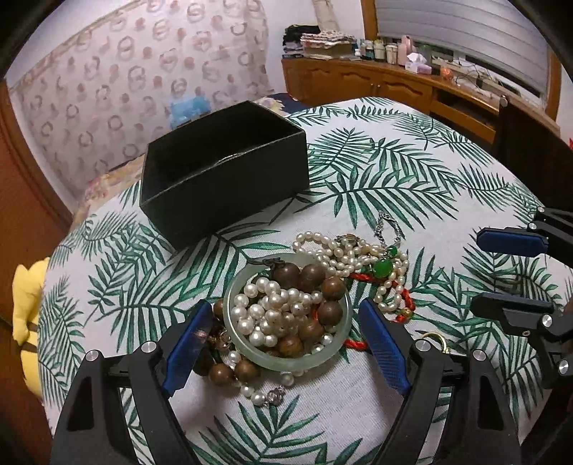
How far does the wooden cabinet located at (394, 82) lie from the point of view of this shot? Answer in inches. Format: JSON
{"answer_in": 35.7}

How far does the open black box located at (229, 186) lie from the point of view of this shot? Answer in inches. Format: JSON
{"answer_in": 5.8}

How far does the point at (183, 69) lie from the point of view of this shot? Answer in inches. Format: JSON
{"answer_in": 50.1}

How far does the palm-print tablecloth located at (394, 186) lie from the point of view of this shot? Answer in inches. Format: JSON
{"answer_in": 7.1}

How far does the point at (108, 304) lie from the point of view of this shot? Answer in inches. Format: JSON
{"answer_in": 5.7}

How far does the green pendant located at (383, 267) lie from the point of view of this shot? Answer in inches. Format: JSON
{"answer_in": 4.9}

